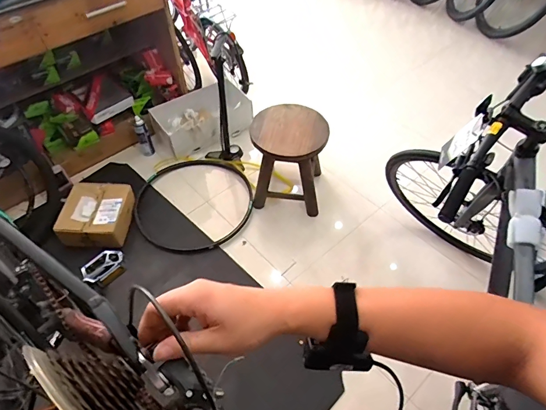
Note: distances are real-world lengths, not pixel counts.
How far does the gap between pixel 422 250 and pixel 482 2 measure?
163.2 centimetres

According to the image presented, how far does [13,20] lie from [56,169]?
2.459 ft

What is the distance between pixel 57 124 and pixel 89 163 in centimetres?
26.0

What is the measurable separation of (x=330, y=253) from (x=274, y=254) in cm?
35.7

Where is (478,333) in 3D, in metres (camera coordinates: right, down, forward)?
(0.184, 0.115, 0.342)

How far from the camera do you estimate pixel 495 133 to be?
0.93m

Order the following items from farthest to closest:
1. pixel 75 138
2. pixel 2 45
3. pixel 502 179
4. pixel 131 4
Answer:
1. pixel 75 138
2. pixel 131 4
3. pixel 2 45
4. pixel 502 179

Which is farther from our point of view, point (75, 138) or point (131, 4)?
point (75, 138)

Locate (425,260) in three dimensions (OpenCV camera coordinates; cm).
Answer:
(72.9, 26.5, 182.8)

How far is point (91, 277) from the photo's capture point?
874 millimetres

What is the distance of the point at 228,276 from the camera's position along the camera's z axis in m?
1.78

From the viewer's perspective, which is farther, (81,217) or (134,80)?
(134,80)

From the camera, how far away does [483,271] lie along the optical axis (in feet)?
5.58

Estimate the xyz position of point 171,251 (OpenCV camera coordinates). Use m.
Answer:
(-0.473, 0.218, 1.783)

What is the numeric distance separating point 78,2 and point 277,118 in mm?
963

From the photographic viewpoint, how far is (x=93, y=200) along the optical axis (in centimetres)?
181.4

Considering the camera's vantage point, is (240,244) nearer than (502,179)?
No

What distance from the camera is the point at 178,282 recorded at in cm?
174.2

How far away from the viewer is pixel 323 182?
205.2 centimetres

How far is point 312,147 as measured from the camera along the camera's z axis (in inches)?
64.55

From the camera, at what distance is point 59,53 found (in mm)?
1919

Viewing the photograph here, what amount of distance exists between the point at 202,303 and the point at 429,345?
21.5 cm

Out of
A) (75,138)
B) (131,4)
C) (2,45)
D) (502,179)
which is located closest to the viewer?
(502,179)
